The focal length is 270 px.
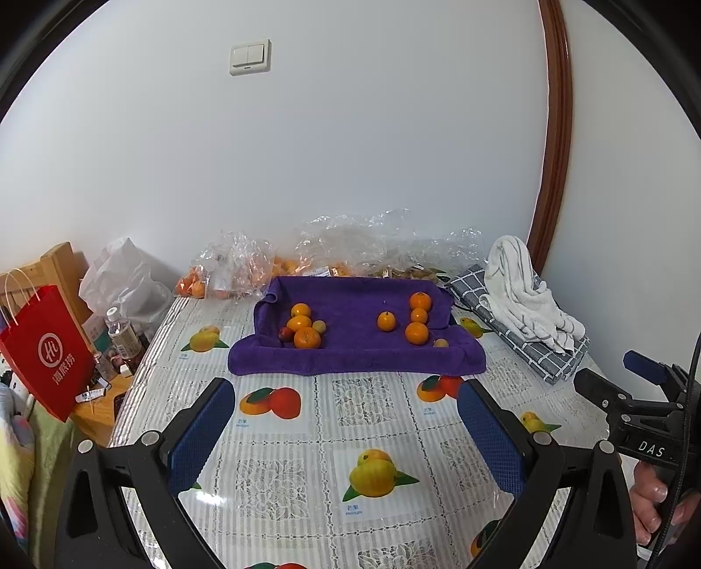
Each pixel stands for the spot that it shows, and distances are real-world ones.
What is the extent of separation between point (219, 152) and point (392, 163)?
0.388 meters

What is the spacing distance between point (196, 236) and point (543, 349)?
801 mm

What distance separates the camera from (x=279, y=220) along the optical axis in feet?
1.925

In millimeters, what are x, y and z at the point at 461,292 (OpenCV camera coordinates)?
(241, -25, 528)

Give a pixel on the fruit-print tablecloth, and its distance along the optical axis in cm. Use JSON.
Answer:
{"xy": [364, 407], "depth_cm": 33.7}

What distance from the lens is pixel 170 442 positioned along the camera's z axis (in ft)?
0.204

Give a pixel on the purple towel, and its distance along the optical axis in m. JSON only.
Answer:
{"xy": [355, 355], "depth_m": 0.374}

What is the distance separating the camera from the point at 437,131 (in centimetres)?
49.8

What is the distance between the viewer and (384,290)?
1.781ft

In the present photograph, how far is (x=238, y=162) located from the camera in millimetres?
498

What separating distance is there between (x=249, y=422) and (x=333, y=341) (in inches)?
7.37

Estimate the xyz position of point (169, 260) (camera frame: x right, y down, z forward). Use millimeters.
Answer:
(-474, -118, 603)

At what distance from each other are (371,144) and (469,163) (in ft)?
0.806

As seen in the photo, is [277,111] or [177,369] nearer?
[177,369]

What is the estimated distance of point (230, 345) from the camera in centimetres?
41.5

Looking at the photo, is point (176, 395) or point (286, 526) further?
point (176, 395)

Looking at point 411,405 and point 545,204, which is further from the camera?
point 545,204

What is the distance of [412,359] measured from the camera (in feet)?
1.254

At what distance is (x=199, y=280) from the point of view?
1.671 feet
